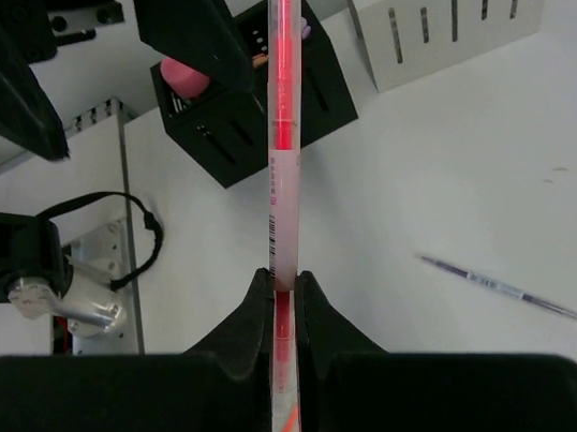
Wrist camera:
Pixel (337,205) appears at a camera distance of 0.471 meters.
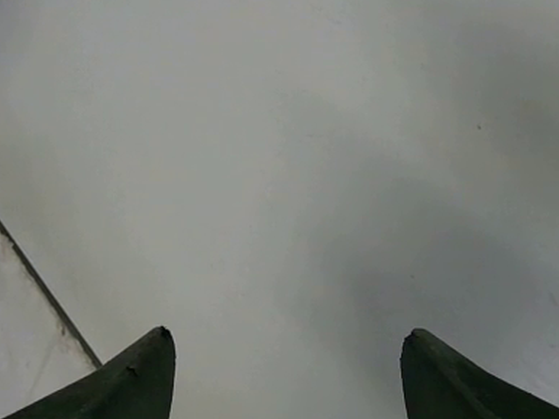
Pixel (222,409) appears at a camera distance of 0.314 meters.
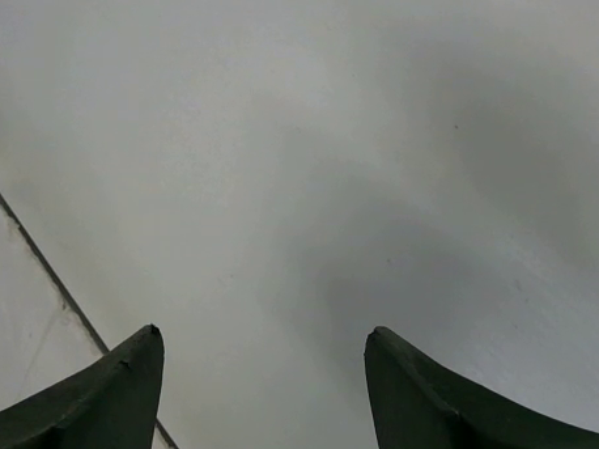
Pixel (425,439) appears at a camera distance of 0.093 meters.
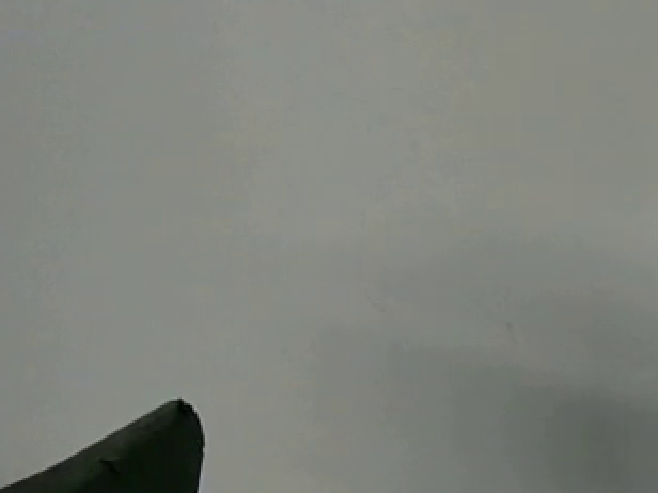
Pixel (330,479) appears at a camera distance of 0.400 meters.
